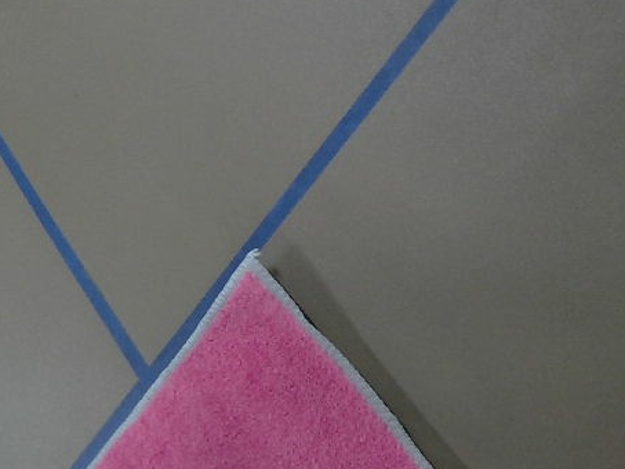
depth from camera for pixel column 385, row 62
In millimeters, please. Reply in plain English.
I'd estimate 305 millimetres.
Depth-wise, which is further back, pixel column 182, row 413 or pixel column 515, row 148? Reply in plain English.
Pixel column 182, row 413 sits farther back.
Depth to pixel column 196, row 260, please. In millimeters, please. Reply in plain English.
Pixel column 196, row 260 sits about 352 millimetres away.
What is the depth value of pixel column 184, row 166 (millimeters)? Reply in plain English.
Approximately 367 millimetres.
